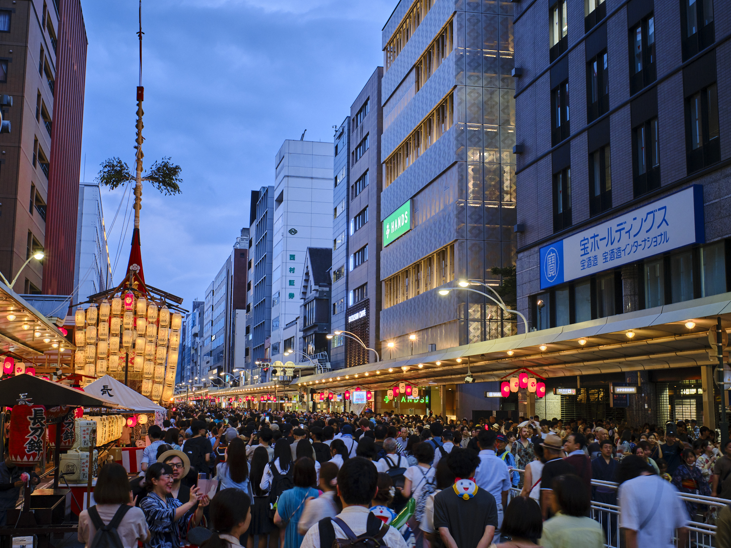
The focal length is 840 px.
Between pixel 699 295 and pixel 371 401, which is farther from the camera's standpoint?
pixel 371 401

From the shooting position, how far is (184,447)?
37.3 feet

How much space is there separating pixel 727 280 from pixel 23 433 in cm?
2104

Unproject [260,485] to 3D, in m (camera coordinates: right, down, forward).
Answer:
(-1.18, 2.37, 9.45)

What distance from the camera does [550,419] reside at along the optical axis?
3492 cm

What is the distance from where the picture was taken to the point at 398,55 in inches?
2428

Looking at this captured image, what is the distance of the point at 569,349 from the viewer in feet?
86.6

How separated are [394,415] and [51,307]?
26851mm

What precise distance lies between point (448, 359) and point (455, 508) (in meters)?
26.6

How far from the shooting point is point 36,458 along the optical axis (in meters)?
11.6

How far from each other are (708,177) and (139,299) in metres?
19.6

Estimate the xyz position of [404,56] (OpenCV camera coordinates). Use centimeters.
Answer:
(275, -1555, 5983)

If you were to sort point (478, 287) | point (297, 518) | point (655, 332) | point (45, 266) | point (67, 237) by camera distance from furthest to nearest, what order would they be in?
point (67, 237), point (45, 266), point (478, 287), point (655, 332), point (297, 518)

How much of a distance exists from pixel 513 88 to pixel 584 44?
13089 mm

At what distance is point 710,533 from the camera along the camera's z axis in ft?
27.8

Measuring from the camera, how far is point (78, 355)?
96.1ft

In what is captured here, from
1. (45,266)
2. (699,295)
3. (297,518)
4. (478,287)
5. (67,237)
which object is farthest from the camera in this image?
(67,237)

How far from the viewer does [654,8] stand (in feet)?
97.7

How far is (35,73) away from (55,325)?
91.5ft

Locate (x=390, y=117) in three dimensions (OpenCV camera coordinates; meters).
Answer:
(1.85, -11.82, 63.34)

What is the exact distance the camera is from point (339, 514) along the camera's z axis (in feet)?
17.9

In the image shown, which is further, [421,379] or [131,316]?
[421,379]

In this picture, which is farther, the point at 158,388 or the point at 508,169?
the point at 508,169
